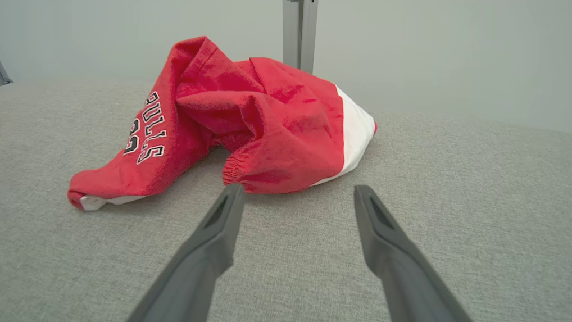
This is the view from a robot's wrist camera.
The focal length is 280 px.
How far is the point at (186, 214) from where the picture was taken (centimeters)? ~22.2 centimeters.
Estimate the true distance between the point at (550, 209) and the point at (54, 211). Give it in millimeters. ~428 millimeters.
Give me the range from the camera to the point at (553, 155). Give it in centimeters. ~31.5 centimeters.
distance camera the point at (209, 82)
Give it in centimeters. ~24.2 centimeters.
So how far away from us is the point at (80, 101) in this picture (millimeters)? ~400 millimeters.
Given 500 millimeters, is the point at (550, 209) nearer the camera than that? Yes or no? Yes.
